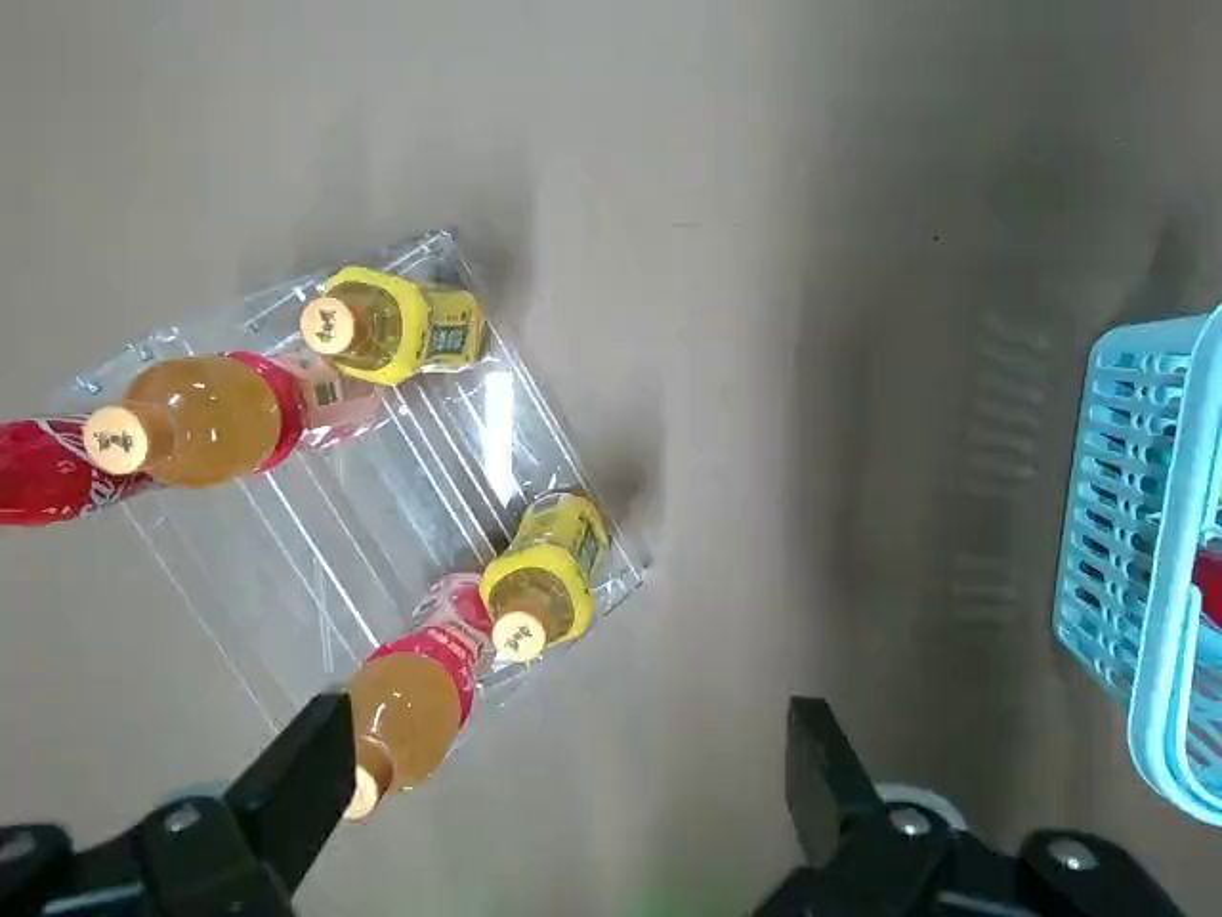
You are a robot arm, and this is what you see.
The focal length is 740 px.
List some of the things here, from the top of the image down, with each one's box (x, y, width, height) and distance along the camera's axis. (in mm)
clear plastic tray: [55, 231, 592, 493], 632 mm
yellow label bottle: [300, 266, 185, 120], 384 mm
light blue plastic basket: [1054, 308, 168, 517], 476 mm
red object: [225, 352, 81, 120], 394 mm
orange juice bottle: [84, 353, 216, 134], 348 mm
red object: [0, 415, 153, 110], 331 mm
yellow label bottle: [481, 493, 128, 170], 419 mm
orange juice bottle: [344, 573, 147, 248], 383 mm
red object: [369, 573, 124, 151], 455 mm

